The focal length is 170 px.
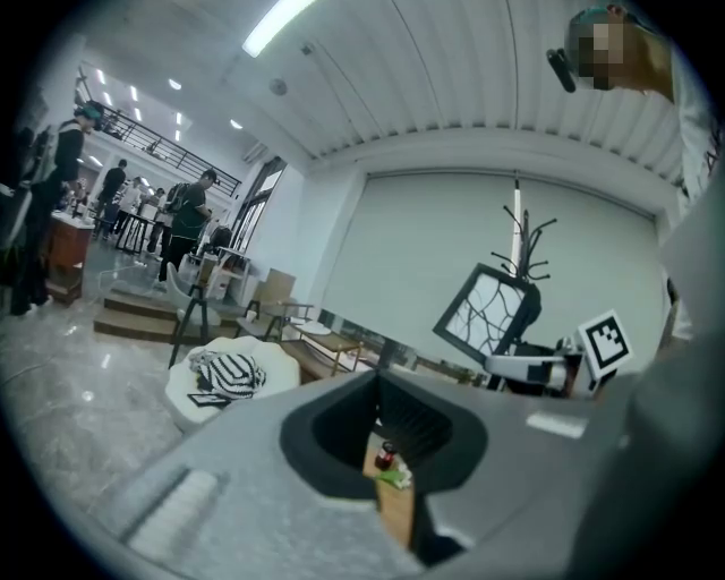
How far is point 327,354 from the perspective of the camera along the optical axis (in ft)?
5.12

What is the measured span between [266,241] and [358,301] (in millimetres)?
2032

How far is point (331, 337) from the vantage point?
1216mm

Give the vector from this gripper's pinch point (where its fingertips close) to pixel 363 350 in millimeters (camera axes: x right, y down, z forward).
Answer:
(-68, 661, 1650)

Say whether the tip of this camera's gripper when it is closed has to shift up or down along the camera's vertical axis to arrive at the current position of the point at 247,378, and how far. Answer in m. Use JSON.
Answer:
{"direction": "down", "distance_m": 0.508}

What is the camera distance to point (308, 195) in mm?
2280

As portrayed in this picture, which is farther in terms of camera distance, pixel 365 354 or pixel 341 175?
pixel 341 175

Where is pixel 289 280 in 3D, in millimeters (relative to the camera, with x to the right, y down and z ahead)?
(-964, -45, 1972)

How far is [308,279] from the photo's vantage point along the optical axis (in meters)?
1.82

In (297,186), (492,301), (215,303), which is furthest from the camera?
(297,186)

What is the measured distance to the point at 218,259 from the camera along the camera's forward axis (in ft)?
8.41

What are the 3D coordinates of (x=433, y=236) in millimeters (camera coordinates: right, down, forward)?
(580, -430, 1455)

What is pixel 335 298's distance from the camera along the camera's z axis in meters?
1.83

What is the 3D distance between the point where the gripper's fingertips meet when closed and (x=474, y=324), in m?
0.19

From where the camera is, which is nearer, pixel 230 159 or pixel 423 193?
pixel 423 193

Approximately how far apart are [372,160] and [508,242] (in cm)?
173.8

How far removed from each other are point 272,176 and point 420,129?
4.94m

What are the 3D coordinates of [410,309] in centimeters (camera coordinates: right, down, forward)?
(35.4, 21.8, 141.2)

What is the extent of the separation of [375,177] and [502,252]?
169.8 centimetres

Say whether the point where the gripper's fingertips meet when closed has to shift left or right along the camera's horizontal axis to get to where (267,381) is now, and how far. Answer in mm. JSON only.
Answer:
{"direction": "left", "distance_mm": 665}

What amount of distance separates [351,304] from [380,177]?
1594 mm

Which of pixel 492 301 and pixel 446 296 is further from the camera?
pixel 446 296

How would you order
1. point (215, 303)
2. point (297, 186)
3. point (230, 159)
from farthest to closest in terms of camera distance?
point (230, 159) > point (297, 186) > point (215, 303)

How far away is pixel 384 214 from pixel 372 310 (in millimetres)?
1031

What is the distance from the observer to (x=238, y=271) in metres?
2.23

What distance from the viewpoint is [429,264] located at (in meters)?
1.42

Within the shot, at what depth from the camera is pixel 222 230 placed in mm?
4227
